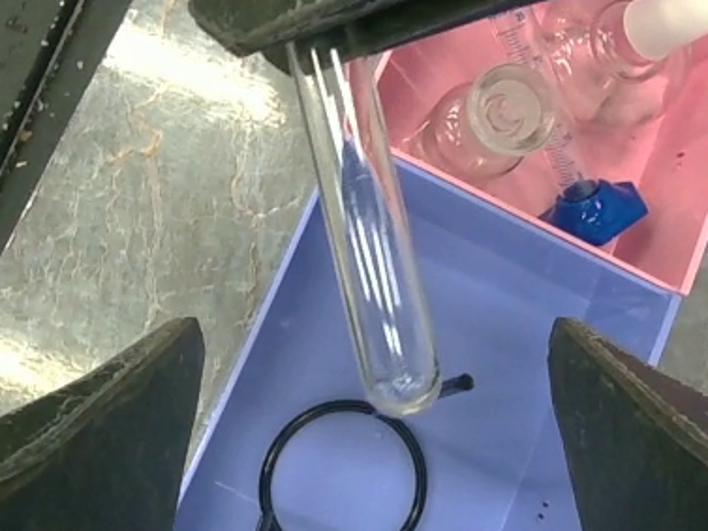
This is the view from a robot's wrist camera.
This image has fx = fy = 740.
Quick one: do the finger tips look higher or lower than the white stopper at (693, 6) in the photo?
lower
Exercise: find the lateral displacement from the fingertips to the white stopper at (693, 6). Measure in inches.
5.1 inches to the right
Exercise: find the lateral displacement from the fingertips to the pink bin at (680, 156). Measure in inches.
6.1 inches to the right
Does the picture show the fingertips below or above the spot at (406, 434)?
above
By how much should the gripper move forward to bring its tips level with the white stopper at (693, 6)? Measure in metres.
about 0.184 metres
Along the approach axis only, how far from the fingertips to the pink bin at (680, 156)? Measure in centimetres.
about 19.6 centimetres
